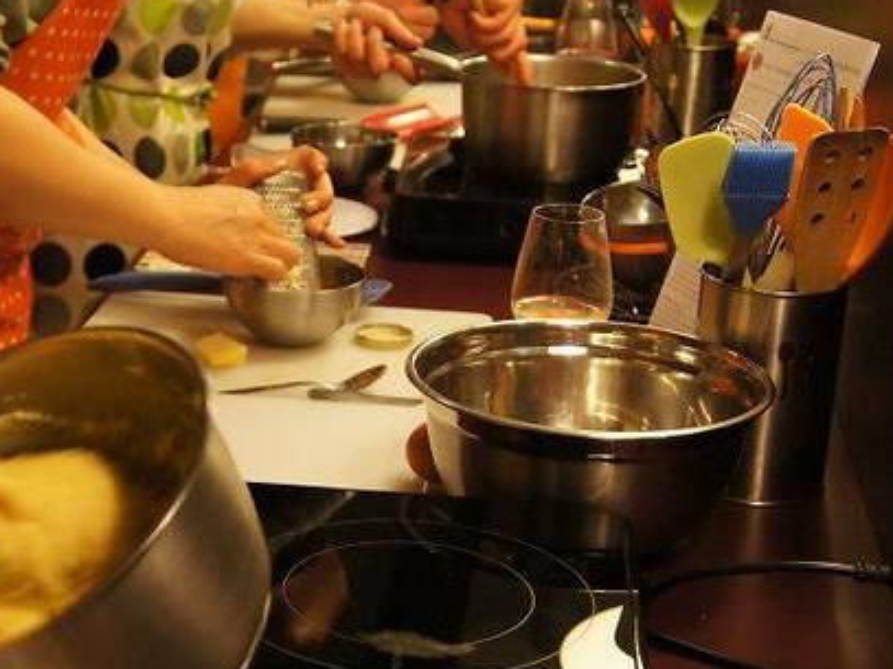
How wide must the gripper open to fit around the utensil holder seen at (793, 373)? Answer in a sentence.
Answer:
I'd estimate 0.3 feet.
Roughly how long would you say the utensil holder seen at (793, 373) is? Answer in a sentence.
Answer:
It's about 0.4 feet long.
From the camera, how far is the small metal bowl seen at (586, 422)? Answer in a sentence.
Answer:
I'd say 6.1 feet.
Where along the depth axis is the utensil holder seen at (793, 373), counting from the camera? Tell me briefly.
Answer:
Approximately 6.1 feet.
